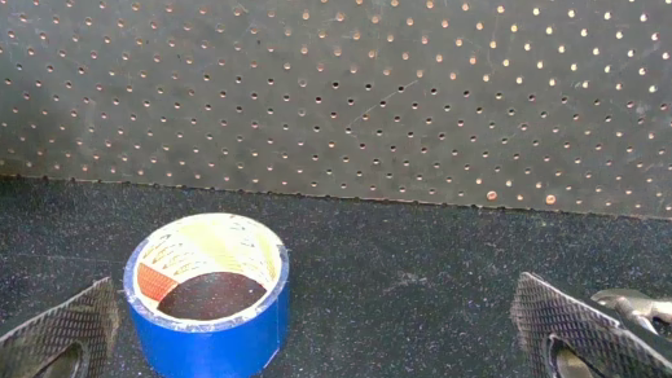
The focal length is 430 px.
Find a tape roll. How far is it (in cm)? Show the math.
Position in the image: (224, 347)
Opposite edges: (126, 296), (288, 296)
Apparent size = 288 - 126 = 162 px
Real size ~ 8.6 cm
Distance from the camera = focal length * real size / apparent size = 430 * 8.6 / 162 = 22.8 cm
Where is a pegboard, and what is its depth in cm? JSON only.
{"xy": [471, 58], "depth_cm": 32.2}
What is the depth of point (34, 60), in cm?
34.2
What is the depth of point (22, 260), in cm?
30.2
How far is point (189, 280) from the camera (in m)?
0.29
